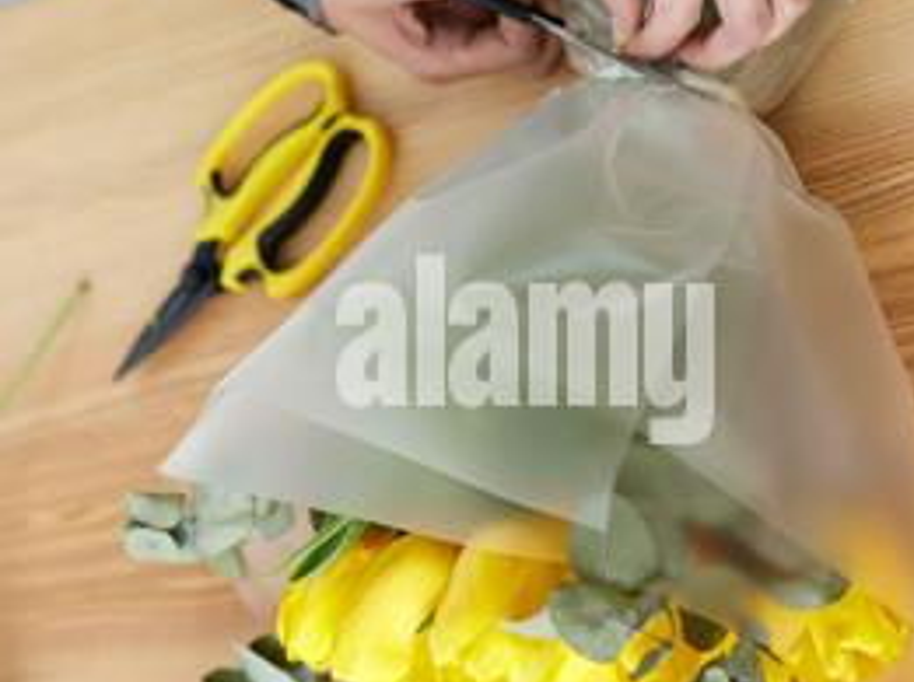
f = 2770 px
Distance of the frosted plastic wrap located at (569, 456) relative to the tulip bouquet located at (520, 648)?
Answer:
approximately 2.7 in
